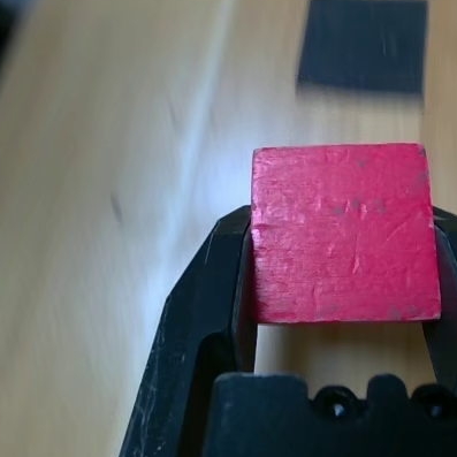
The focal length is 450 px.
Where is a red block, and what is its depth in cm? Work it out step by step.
Position in the image: (344, 235)
Edge pixels: (252, 237), (433, 231)
Apparent size = sqrt((433 - 252)^2 + (237 - 231)^2) = 181 px
Actual size ≈ 4.3 cm
Depth = focal length * actual size / apparent size = 450 * 4.3 / 181 = 10.7 cm
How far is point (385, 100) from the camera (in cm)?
17.0
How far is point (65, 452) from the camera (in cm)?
13.5
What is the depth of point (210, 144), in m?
0.167
